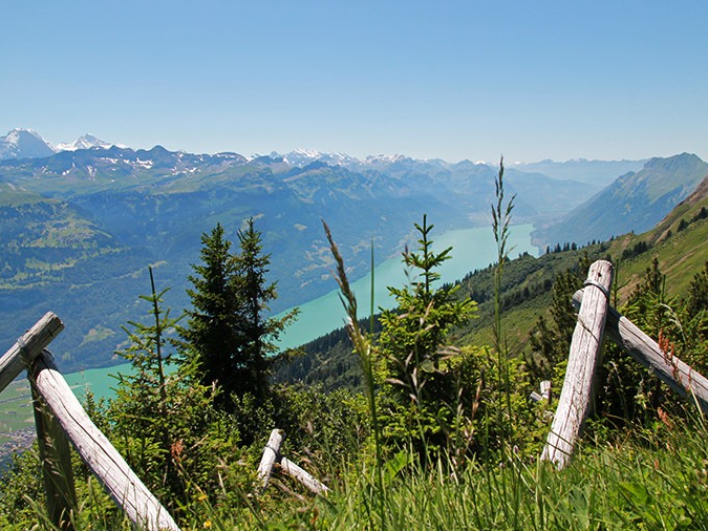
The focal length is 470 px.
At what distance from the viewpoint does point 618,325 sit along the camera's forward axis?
4324 millimetres

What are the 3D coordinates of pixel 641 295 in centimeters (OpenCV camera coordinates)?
(462, 49, 735)

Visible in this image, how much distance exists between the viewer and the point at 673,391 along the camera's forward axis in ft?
15.0

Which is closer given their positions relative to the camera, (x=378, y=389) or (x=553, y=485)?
(x=553, y=485)

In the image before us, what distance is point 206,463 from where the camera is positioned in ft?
17.7

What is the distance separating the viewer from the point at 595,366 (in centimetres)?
395

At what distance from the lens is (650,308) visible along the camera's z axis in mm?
5765

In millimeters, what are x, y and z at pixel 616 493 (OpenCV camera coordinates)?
(1018, 886, 1770)

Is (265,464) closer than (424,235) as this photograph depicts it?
Yes

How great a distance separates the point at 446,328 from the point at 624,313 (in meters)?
2.94

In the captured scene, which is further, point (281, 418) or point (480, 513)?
point (281, 418)

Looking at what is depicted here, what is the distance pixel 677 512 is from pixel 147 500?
135 inches

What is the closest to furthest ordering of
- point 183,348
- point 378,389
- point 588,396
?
point 588,396 < point 378,389 < point 183,348

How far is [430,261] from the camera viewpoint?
29.4ft

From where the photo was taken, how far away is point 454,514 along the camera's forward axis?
58.2 inches

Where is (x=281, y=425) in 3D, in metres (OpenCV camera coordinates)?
(-3.34, 7.44, 21.63)

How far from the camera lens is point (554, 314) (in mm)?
23954

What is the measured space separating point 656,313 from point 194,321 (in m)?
21.3

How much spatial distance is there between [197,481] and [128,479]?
7.51ft

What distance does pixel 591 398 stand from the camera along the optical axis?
3.84 meters

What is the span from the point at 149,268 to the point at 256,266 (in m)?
22.1

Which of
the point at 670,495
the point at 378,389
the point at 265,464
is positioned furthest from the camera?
the point at 378,389

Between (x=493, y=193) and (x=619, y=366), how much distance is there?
537 cm
